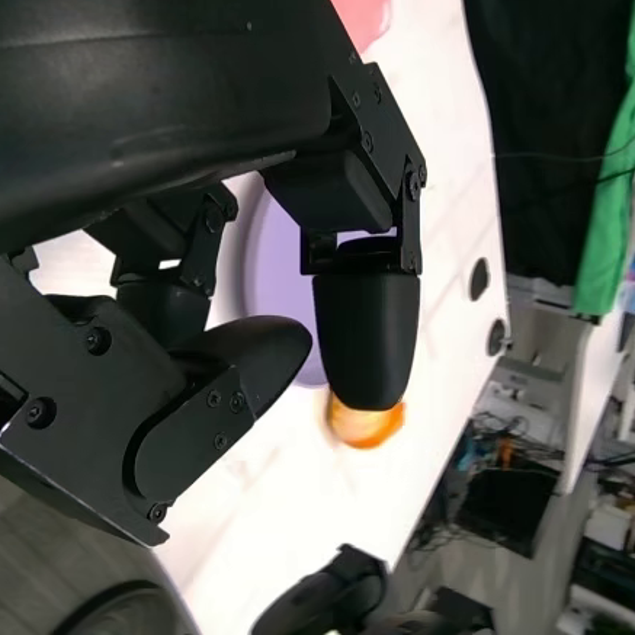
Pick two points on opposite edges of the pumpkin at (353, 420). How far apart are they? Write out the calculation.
Real size ≈ 7.0 cm
Edge pixels: (325, 416), (400, 427)
Apparent size = sqrt((400 - 325)^2 + (427 - 416)^2) = 76 px
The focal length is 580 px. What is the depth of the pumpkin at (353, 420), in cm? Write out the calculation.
Depth = focal length * real size / apparent size = 580 * 7.0 / 76 = 53.4 cm
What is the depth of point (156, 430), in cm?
9.0
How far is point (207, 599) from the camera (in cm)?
41.9
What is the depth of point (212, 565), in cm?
41.6
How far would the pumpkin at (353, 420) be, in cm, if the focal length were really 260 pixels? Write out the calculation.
Depth = focal length * real size / apparent size = 260 * 7.0 / 76 = 23.9 cm
